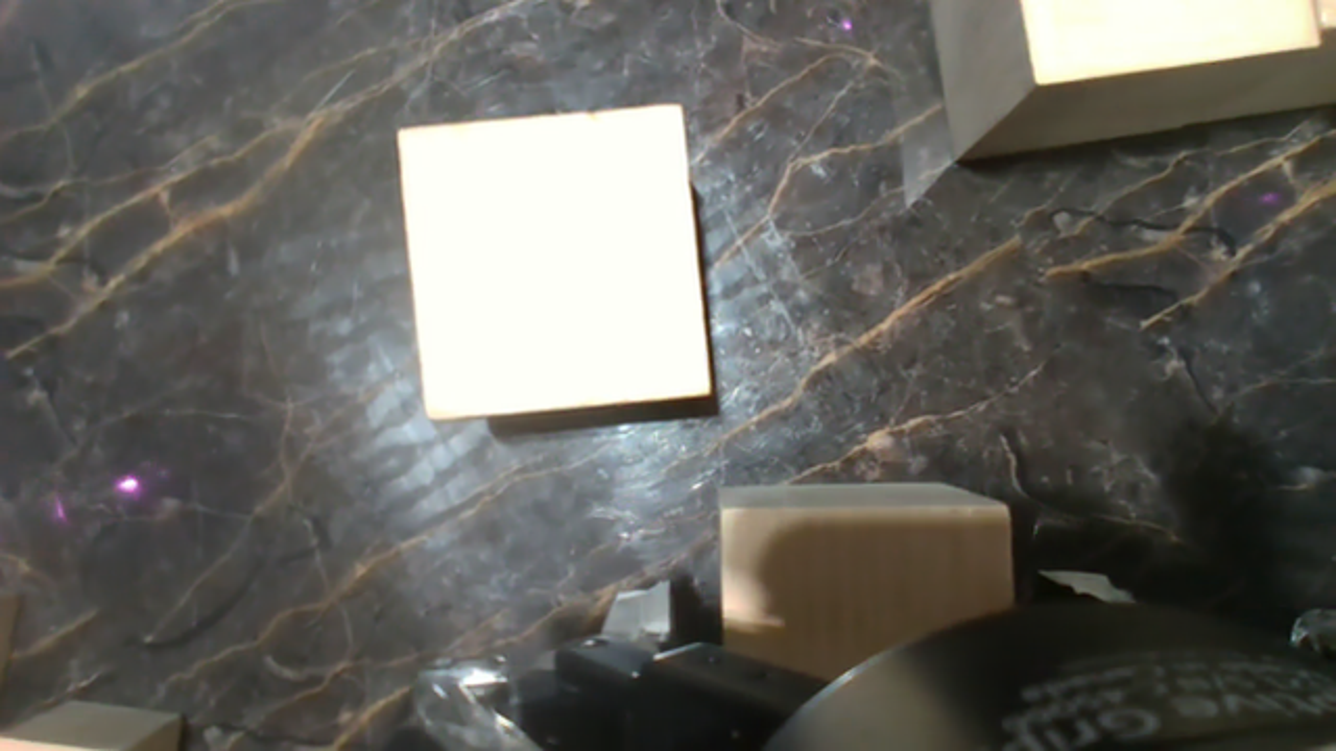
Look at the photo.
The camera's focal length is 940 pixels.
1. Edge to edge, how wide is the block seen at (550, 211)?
I'd estimate 5.7 cm.
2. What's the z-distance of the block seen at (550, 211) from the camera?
19.1 cm.
